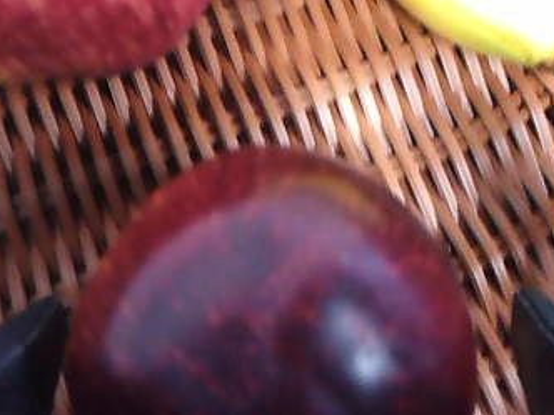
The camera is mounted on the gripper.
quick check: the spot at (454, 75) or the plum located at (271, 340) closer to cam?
plum located at (271, 340)
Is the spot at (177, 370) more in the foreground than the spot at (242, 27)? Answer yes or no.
yes
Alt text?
A shiny dark red fruit on a woven wicker surface, with other fruit at the top edge.
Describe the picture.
A close-up of a glossy dark red fruit on brown wicker, with part of a red fruit at the top left, something yellow at the top right, and dark gripper tips at both sides.
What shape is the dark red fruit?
Round
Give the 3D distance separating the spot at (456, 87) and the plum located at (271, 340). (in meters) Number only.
0.092
